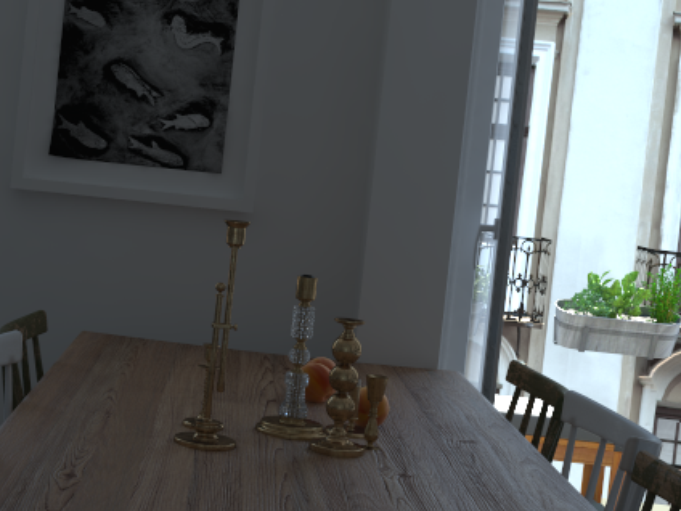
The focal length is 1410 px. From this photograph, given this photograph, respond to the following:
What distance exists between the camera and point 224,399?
305 cm

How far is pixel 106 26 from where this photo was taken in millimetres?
3917

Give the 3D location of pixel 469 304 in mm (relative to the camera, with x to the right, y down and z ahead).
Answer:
(353, 134, 4025)

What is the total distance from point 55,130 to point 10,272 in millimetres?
423

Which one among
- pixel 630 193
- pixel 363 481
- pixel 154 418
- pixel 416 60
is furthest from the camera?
pixel 630 193

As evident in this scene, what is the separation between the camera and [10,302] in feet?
13.0

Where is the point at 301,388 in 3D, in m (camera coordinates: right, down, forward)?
(-0.08, 0.25, 2.76)

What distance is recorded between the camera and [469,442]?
289 cm

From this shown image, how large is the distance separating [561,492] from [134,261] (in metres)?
1.78

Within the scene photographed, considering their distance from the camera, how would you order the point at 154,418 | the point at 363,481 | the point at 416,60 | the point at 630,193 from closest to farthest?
the point at 363,481 < the point at 154,418 < the point at 416,60 < the point at 630,193

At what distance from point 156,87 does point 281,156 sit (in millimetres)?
403

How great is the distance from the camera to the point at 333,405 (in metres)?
2.63

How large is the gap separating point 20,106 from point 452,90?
119cm

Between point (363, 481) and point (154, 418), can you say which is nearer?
point (363, 481)

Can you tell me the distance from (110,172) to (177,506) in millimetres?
1986

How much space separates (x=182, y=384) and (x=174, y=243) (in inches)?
35.1

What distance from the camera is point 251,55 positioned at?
13.0 ft

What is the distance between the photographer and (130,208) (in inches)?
156

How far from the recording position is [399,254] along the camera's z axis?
12.6 feet

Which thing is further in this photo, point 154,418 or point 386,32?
point 386,32

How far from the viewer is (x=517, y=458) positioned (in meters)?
2.78

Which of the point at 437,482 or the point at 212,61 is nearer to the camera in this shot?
the point at 437,482

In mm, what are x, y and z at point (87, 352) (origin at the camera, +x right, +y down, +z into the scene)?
(-616, 238, 3419)
